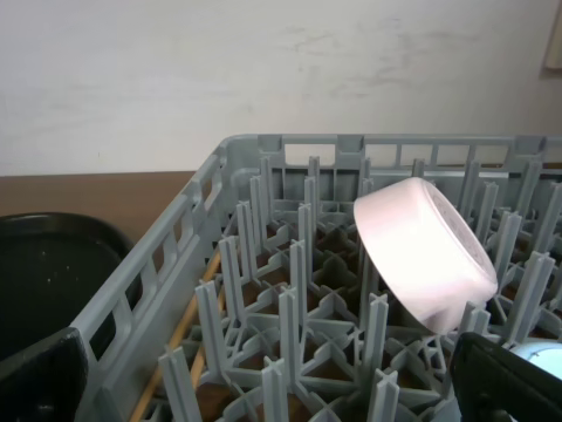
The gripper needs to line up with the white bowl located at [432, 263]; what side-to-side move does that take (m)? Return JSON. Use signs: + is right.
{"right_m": 0.107}

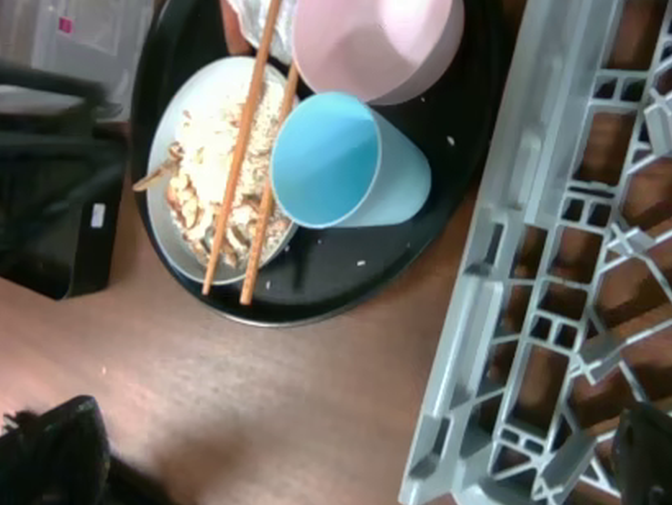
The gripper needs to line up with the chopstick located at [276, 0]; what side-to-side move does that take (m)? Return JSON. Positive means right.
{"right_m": -0.062}

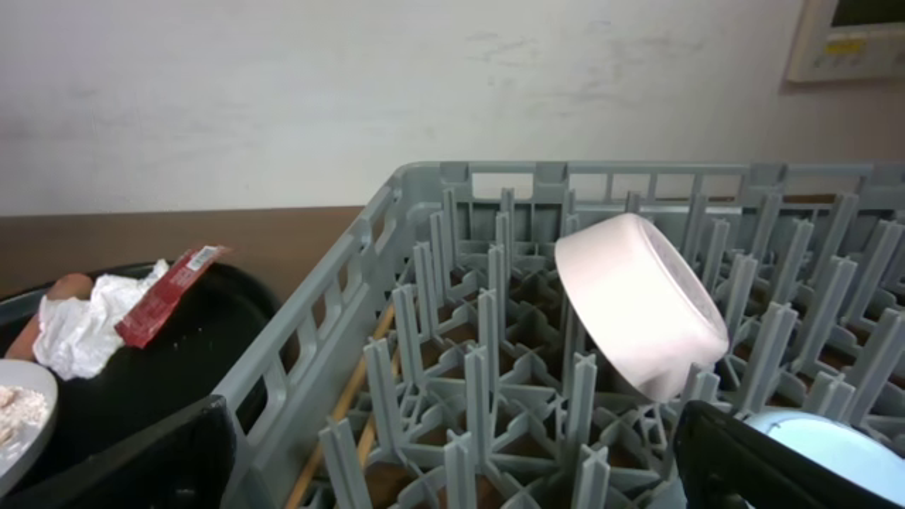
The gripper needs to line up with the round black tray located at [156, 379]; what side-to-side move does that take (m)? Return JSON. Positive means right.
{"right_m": -0.232}

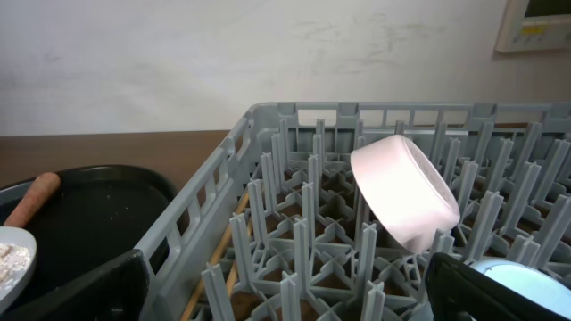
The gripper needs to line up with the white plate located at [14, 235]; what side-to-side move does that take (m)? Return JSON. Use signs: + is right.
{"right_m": -0.326}

